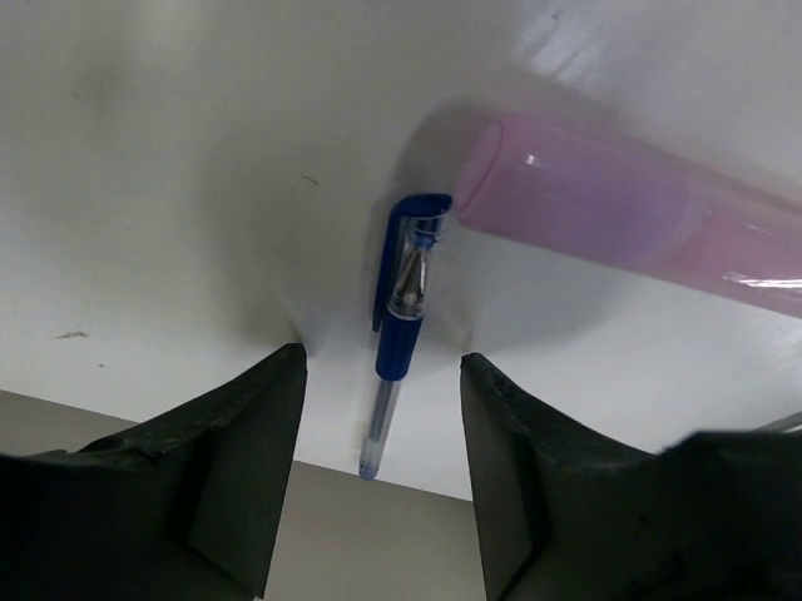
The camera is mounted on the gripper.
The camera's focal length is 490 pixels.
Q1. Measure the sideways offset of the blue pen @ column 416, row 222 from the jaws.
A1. 0.009 meters to the right

